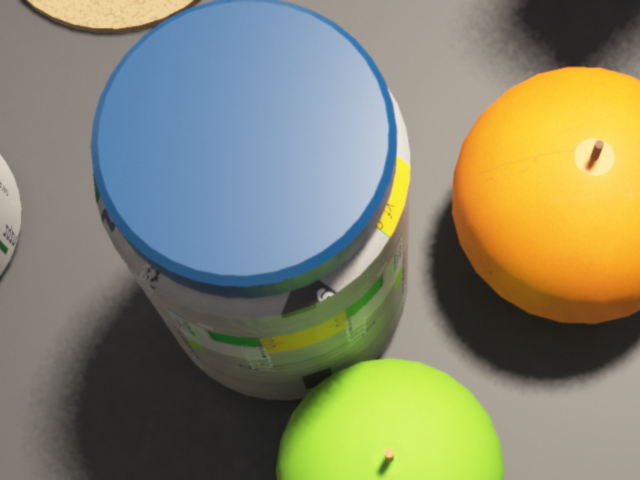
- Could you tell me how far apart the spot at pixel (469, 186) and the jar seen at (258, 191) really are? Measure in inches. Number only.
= 4.0
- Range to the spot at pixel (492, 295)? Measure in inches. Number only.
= 18.2
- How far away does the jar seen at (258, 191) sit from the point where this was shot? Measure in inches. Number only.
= 13.1
